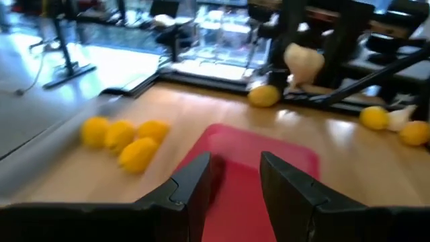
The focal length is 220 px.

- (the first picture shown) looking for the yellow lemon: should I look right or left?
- Left
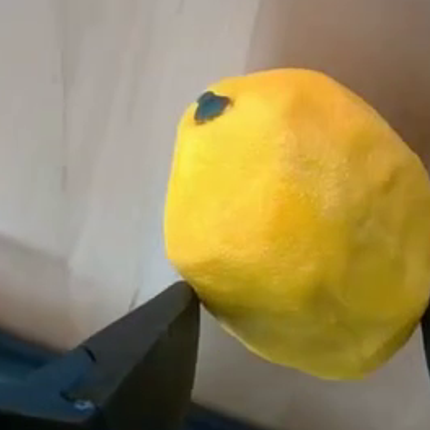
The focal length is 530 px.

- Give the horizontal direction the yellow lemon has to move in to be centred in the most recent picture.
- Left
